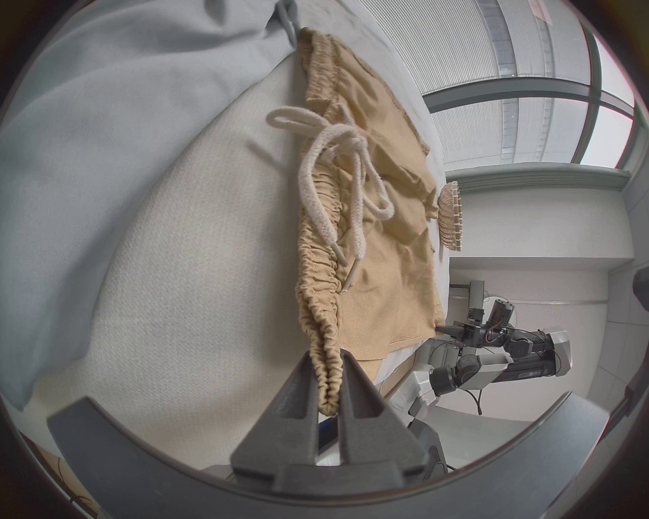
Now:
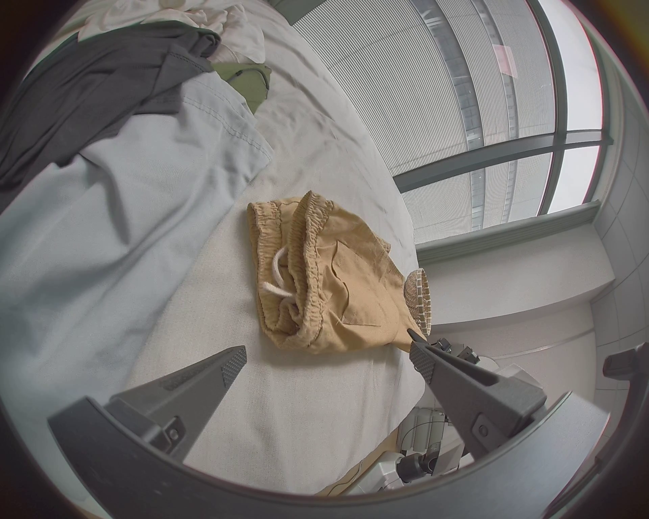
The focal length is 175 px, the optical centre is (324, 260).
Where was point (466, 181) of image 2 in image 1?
[498, 113]
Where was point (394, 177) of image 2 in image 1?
[424, 96]
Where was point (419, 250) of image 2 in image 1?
[448, 177]
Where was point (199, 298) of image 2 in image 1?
[277, 104]
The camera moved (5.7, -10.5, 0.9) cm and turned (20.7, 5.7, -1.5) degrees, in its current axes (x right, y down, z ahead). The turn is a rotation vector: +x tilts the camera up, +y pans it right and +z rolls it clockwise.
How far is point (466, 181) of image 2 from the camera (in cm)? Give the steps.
Same point in image 1: (498, 113)
Lens distortion: too large to triangulate
Estimated depth ≈ 112.9 cm
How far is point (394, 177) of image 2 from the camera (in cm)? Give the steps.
Same point in image 1: (424, 96)
Lens distortion: too large to triangulate
Estimated depth ≈ 137.1 cm
